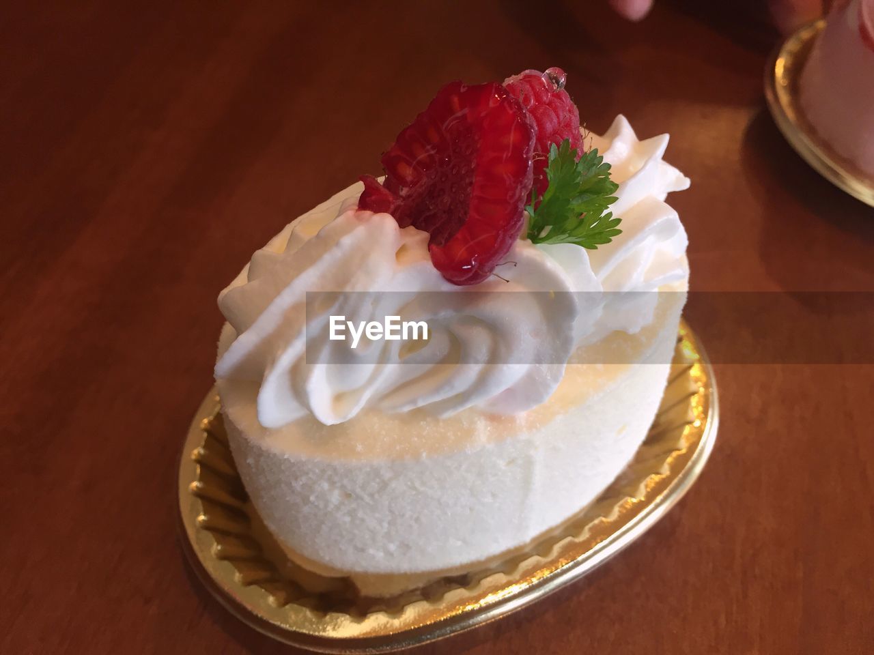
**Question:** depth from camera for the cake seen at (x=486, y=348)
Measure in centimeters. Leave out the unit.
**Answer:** 13.9

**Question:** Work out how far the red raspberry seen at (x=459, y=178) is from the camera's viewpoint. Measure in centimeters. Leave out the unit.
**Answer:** 13.6

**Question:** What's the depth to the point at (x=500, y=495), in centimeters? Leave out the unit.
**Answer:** 14.9

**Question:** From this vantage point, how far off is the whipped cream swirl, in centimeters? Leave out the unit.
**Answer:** 13.9

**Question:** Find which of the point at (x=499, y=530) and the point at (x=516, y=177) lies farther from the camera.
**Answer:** point at (x=499, y=530)

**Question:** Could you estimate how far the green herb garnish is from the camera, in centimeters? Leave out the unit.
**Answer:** 13.9

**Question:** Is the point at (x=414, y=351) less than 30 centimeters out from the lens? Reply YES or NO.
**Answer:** YES.

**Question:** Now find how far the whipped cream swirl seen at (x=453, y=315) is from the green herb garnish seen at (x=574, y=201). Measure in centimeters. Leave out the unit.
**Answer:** 2.4

